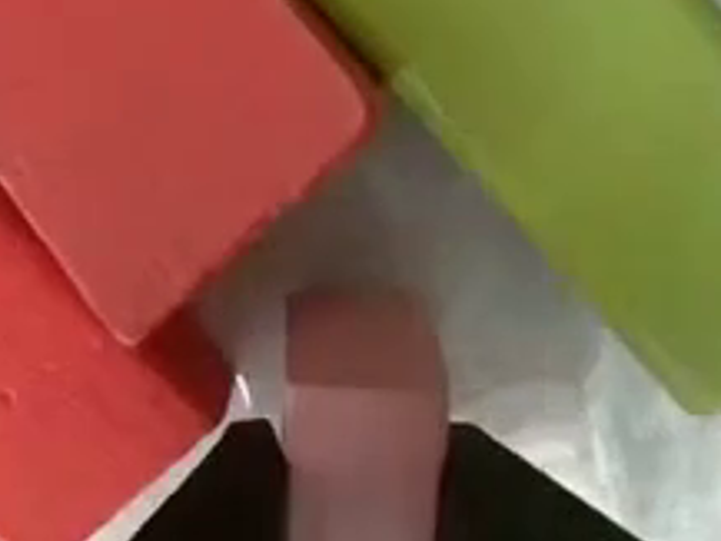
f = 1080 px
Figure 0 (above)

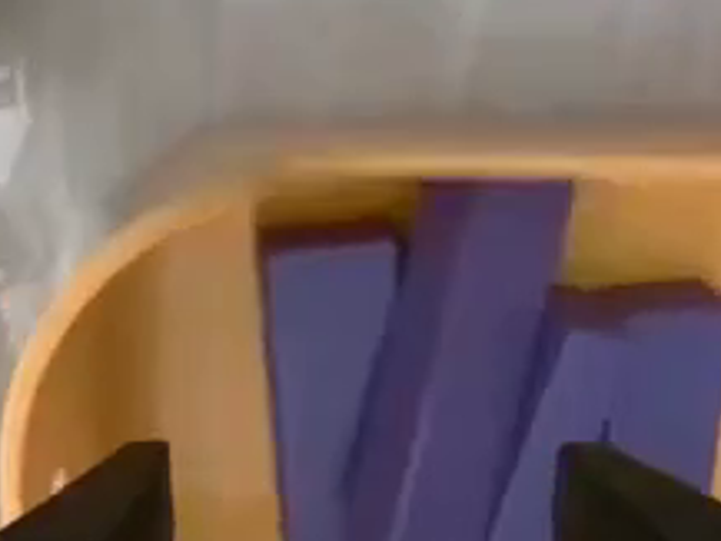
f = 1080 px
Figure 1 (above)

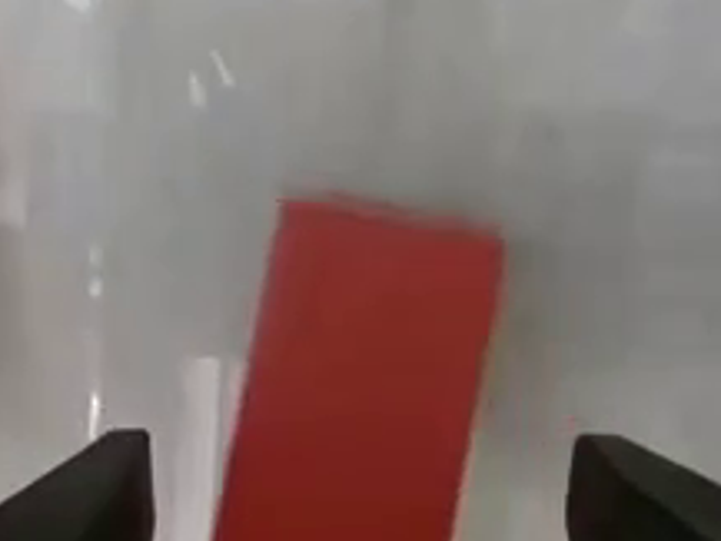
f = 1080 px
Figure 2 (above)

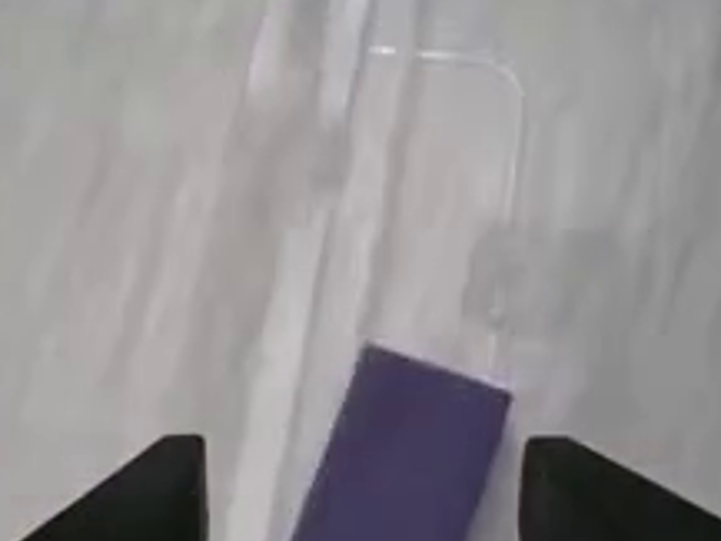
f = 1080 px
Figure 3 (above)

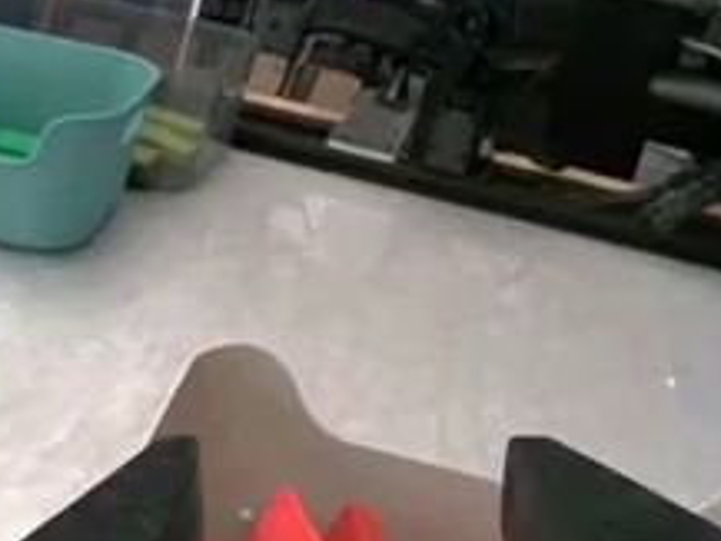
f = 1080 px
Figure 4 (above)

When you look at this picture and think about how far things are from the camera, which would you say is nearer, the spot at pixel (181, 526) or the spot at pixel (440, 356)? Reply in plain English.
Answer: Should be the spot at pixel (181, 526).
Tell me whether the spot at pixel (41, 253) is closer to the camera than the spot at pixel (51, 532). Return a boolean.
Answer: False
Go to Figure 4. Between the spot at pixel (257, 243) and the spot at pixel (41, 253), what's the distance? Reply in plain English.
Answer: Looks like 0.136 m.
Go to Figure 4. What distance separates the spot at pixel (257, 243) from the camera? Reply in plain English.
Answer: 0.641 m or so.
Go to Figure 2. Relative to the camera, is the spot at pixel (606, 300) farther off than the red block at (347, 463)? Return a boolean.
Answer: True
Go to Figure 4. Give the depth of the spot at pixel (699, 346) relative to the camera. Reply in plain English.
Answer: It's about 0.648 m away.
